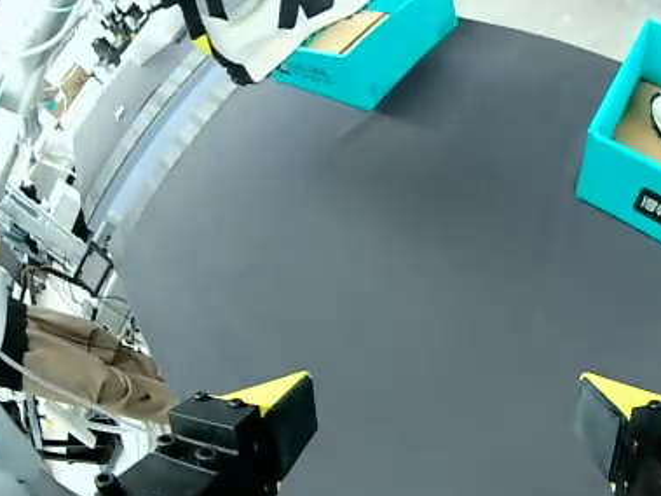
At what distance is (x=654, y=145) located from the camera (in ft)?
1.21

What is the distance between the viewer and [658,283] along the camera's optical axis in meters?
0.32

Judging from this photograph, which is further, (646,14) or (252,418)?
(646,14)

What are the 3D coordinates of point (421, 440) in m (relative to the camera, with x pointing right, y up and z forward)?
(0.099, -0.243, 0.406)

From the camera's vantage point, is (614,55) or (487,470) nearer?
(487,470)

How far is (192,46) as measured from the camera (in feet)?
4.51

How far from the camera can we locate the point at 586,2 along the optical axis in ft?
4.74

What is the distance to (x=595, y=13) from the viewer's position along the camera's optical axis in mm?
1386

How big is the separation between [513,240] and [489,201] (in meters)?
0.07

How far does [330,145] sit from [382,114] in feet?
0.37

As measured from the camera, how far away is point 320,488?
1.465 feet

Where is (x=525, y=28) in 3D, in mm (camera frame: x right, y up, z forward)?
(979, 1238, 1550)

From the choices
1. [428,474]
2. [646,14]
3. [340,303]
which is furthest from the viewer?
[646,14]

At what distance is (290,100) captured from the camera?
0.79m

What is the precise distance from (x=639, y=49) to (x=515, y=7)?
1.87 m

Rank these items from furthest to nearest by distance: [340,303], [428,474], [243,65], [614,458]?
[340,303] > [243,65] > [428,474] > [614,458]

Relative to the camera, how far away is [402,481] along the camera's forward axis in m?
0.40

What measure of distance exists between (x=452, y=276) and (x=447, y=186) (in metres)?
0.14

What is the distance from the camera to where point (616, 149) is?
11.34 inches

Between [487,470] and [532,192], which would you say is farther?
[532,192]

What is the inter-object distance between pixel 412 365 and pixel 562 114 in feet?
1.48

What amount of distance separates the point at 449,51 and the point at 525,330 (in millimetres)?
557

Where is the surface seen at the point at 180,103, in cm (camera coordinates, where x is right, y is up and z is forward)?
(-61.3, 52.5, 125.8)
